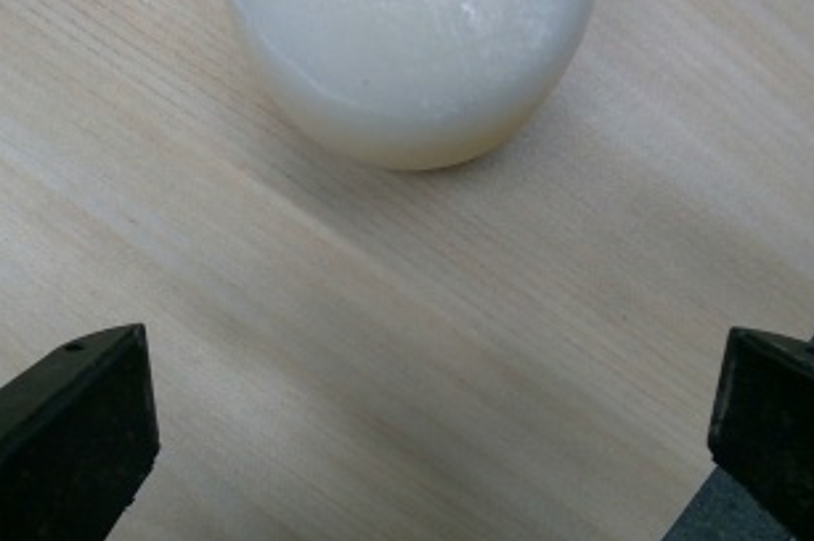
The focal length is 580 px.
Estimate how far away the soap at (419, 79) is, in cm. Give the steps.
Real size ≈ 5.2 cm
Edges: (261, 79), (558, 79)
Size in pixels = 558 − 261 = 297 px
Depth = focal length × real size / size in pixels = 580 × 5.2 / 297 = 10.2 cm
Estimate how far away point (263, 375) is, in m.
0.14
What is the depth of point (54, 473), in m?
0.07
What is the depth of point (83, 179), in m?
0.14
